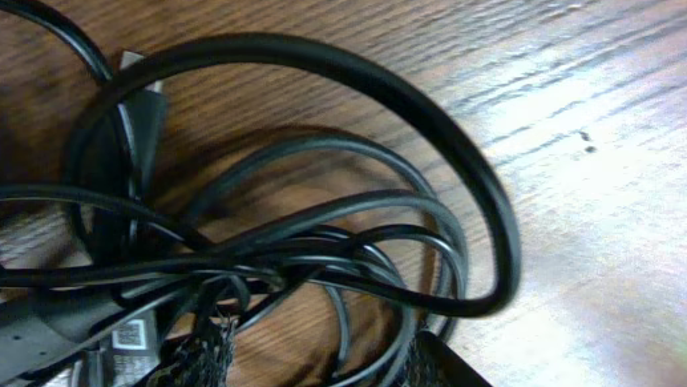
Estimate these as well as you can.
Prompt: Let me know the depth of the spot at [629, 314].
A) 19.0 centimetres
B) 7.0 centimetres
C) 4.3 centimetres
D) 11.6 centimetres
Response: A

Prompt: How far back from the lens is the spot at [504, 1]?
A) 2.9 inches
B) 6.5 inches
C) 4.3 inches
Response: C

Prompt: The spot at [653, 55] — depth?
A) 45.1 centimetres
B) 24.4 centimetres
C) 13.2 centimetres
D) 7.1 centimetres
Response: C

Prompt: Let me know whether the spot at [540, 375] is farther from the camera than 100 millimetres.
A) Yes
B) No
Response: A

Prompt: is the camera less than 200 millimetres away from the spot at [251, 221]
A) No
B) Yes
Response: B

